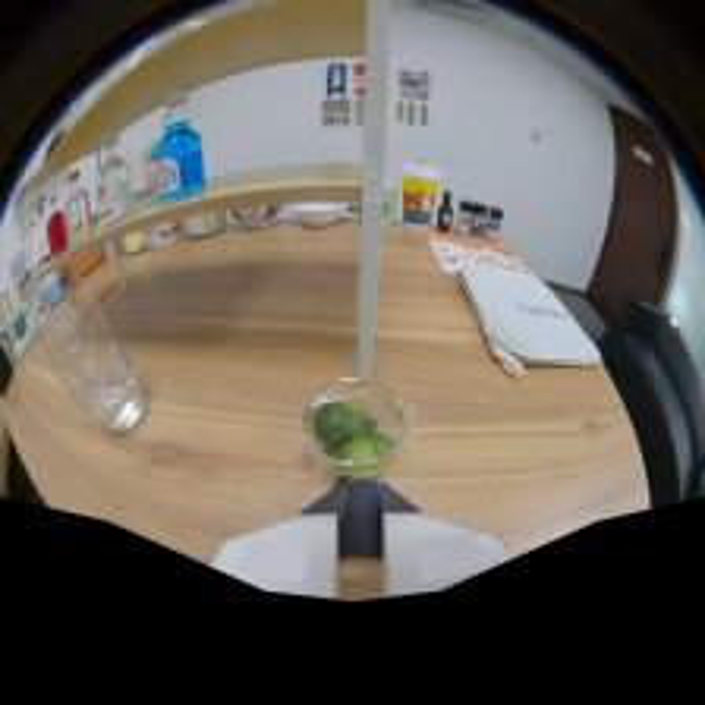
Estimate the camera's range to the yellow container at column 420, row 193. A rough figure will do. 48 centimetres
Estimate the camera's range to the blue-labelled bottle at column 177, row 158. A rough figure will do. 12 centimetres
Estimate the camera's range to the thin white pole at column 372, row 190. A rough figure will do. 13 centimetres
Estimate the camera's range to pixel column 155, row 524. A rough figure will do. 13 centimetres
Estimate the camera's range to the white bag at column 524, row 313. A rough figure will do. 29 centimetres
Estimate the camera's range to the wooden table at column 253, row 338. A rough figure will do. 28 centimetres
